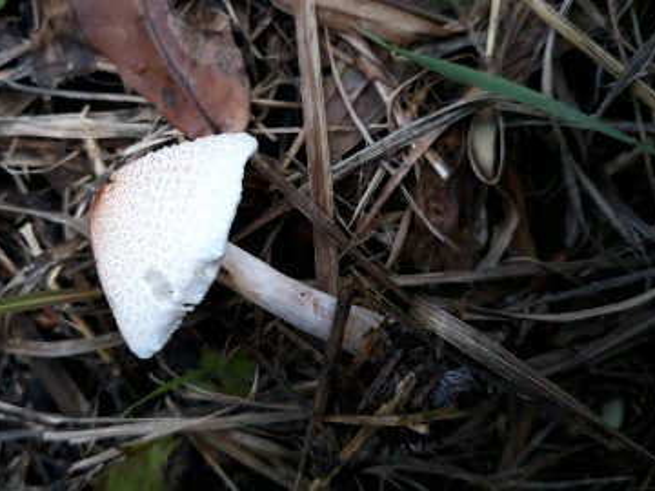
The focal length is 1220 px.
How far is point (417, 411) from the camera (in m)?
0.255
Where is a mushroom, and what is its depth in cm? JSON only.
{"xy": [190, 246], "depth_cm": 22.5}
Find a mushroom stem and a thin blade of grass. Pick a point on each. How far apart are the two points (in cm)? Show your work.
Mushroom stem: pixel (292, 299), depth: about 25.7 cm
Thin blade of grass: pixel (10, 304), depth: about 26.4 cm
Difference in the image plane: about 6.1 cm
Depth difference = 26.4 - 25.7 = 0.7 cm
Total distance = sqrt(difference in the image plane^2 + depth difference^2) = sqrt(6.1^2 + 0.7^2) = 6.1 cm
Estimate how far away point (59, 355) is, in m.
0.280
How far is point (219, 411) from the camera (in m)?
0.277
